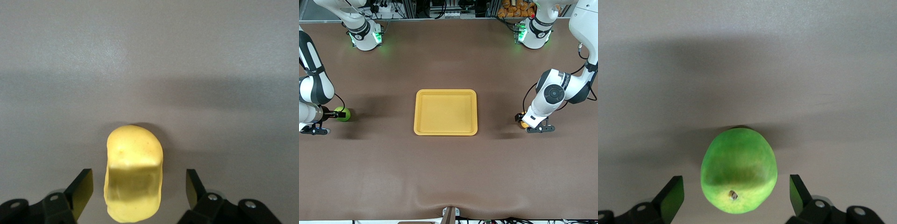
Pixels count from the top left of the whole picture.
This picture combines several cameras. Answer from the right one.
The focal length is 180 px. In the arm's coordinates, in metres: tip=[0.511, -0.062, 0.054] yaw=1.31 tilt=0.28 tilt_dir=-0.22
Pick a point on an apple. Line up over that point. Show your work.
Apple: pixel (739, 171)
Spot straight below the gripper: (736, 178)
Gap right in the picture ≈ 0.002 m
Gap up in the picture ≈ 0.008 m
Picture right, in the arm's axes = (cos(yaw), sin(yaw)) = (cos(1.31), sin(1.31)) = (0.258, 0.966)
Picture up, in the arm's axes = (-sin(yaw), cos(yaw)) = (-0.966, 0.258)
Move = gap right * picture right + gap up * picture up = 0.002 * (0.258, 0.966) + 0.008 * (-0.966, 0.258) = (-0.007, 0.004) m
Target = tip + move = (0.511, -0.062) + (-0.007, 0.004) = (0.504, -0.058) m
Distance to move = sqrt((-0.007)^2 + 0.004^2) = 0.008 m
Lined up to begin with (within 0.02 m)? 0.008 < 0.02, so yes
